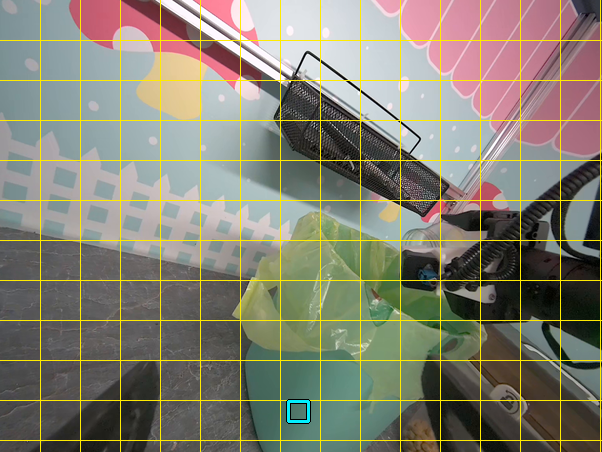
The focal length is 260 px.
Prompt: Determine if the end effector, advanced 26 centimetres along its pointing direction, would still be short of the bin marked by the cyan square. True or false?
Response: False

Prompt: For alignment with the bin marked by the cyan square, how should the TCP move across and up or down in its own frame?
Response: Right by 1.2 centimetres, then down by 21.8 centimetres

